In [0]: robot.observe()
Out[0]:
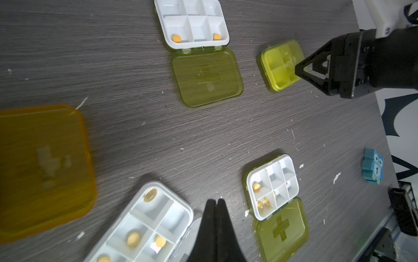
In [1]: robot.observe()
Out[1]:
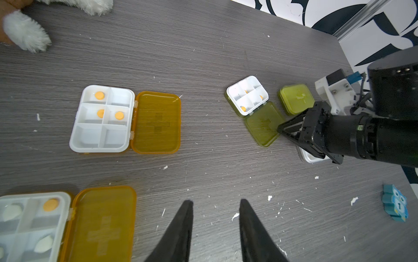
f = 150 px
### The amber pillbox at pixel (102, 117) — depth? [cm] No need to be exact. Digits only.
21

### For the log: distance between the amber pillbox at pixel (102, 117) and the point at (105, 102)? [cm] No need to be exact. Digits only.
2

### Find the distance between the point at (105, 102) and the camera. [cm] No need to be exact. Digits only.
22

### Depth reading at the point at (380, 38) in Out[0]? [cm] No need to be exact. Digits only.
15

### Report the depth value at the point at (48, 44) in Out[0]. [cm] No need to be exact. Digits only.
14

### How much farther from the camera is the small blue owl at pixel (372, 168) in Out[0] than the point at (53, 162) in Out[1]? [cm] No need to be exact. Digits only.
16

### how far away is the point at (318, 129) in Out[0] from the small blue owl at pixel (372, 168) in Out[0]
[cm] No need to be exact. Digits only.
18

